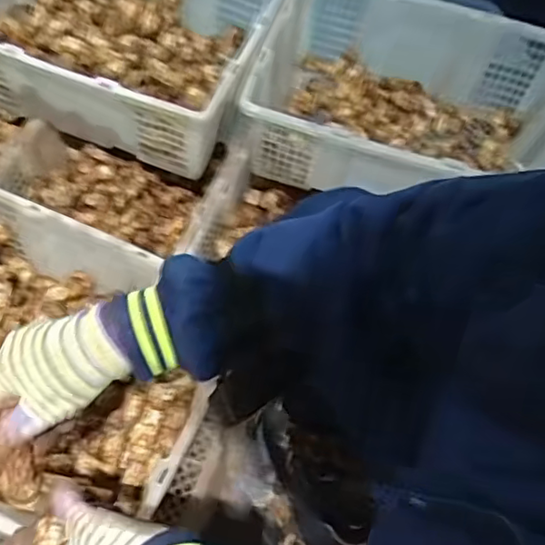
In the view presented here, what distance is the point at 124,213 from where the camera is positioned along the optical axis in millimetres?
1047

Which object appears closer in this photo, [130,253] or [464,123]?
[130,253]

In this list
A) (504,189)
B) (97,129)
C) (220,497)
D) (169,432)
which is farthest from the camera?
(97,129)

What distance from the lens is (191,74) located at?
1045 millimetres

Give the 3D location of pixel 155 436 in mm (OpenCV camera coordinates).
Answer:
(-141, 198, 706)

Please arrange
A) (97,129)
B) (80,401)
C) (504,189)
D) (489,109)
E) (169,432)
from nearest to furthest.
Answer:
(504,189) → (80,401) → (169,432) → (97,129) → (489,109)

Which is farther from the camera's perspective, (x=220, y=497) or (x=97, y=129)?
(x=97, y=129)

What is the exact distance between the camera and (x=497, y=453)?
300 mm

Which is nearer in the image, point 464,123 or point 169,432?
point 169,432

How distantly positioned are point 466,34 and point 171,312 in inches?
35.35

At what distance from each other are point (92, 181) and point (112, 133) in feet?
0.303

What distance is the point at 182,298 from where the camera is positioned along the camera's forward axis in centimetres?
42.1

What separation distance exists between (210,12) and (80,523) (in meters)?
1.001

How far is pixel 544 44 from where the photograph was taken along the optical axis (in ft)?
3.493

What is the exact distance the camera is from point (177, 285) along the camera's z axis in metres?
0.428

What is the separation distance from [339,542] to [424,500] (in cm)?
63.0

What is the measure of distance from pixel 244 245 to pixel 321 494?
1.617 feet

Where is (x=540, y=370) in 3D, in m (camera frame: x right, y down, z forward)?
(0.119, 0.045, 0.280)

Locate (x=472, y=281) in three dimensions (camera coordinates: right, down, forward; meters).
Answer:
(0.112, 0.006, 0.354)

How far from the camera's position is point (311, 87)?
1.125 metres

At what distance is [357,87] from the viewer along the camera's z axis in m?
1.119

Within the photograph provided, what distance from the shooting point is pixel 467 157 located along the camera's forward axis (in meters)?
1.107

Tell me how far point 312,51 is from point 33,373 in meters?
0.919
